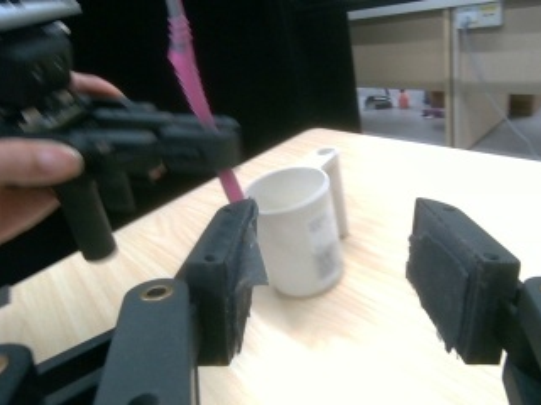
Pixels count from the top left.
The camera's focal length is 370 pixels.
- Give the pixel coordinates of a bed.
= not found
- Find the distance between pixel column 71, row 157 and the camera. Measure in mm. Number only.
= 193
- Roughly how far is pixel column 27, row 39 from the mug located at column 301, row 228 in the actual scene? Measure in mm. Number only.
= 202
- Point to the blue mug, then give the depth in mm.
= no blue mug in view
